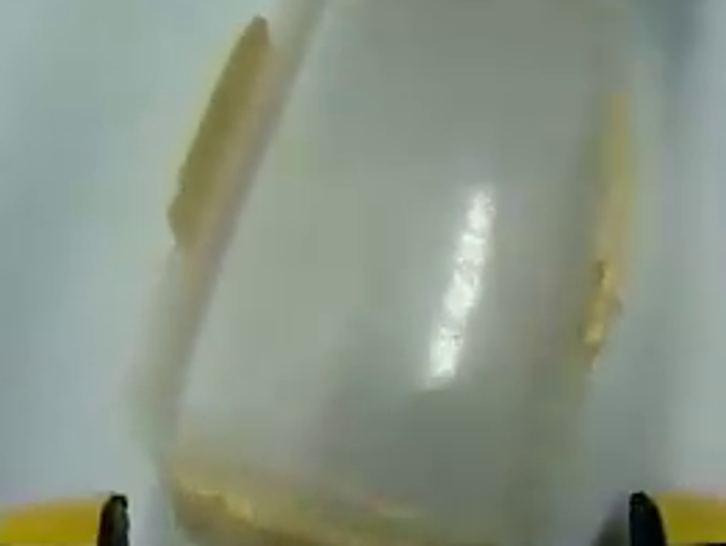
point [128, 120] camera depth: 7.0 inches
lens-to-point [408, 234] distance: 6.1 inches
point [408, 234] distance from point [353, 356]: 1.4 inches
